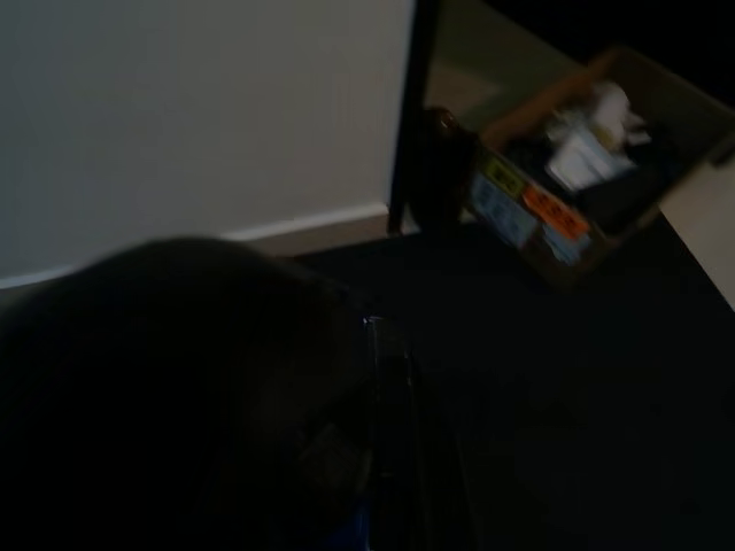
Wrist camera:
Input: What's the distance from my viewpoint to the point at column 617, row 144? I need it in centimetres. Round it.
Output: 83 centimetres
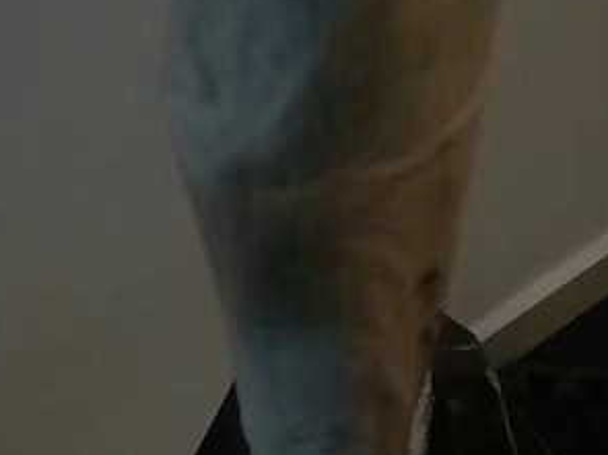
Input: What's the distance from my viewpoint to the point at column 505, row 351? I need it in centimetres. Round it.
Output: 84 centimetres
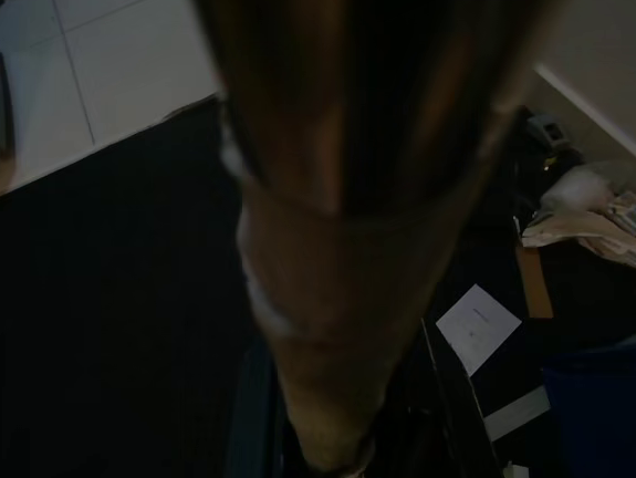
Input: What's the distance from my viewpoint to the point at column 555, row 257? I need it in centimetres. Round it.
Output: 76 centimetres
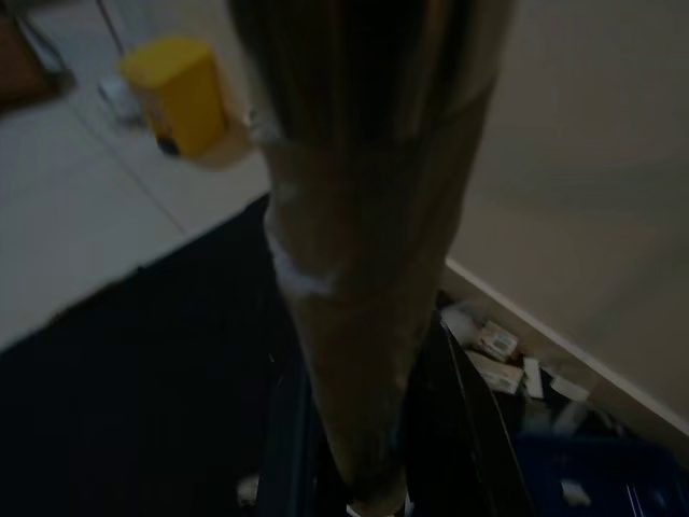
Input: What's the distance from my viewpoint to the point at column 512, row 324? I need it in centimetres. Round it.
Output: 82 centimetres
